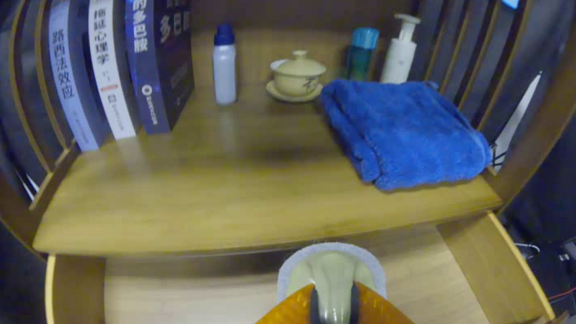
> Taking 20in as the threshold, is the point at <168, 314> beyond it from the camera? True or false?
false
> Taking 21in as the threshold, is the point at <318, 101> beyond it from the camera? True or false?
false
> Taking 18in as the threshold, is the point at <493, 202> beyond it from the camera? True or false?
false
